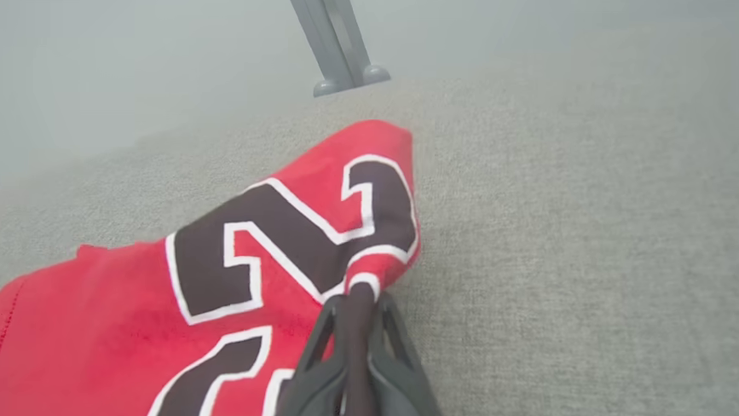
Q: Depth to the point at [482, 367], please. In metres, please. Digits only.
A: 0.121
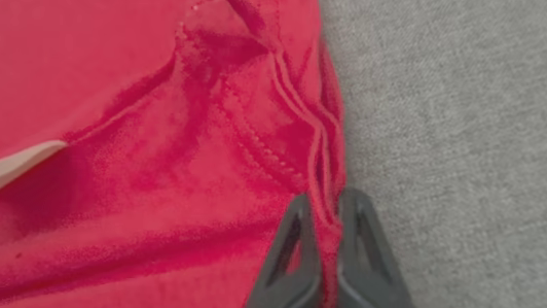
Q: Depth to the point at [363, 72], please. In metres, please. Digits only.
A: 0.129
